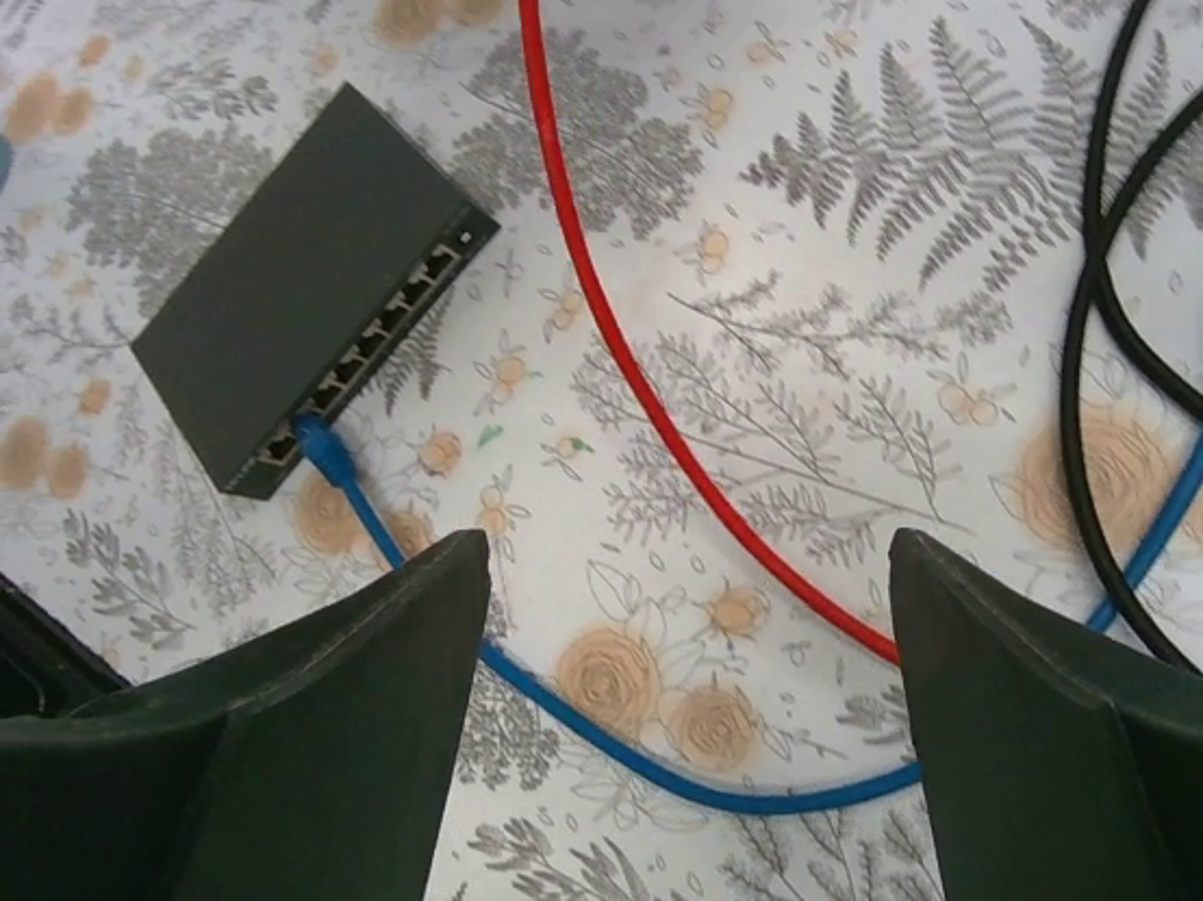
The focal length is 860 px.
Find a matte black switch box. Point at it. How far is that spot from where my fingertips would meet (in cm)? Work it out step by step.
Where the fingertips would meet: at (687, 551), depth ≈ 14.9 cm
Matte black switch box: at (355, 235), depth ≈ 35.0 cm
Ahead = object depth - fingertip depth = 35.0 - 14.9 = 20.1 cm
Right of the fingertips ≈ -13.9 cm
Down from the fingertips ≈ -10.4 cm
Distance = sqrt(ahead^2 + right^2 + down^2) = sqrt(20.1^2 + (-13.9)^2 + (-10.4)^2) = 26.6 cm
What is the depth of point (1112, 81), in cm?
27.1
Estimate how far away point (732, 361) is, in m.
0.305
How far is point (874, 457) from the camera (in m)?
0.280
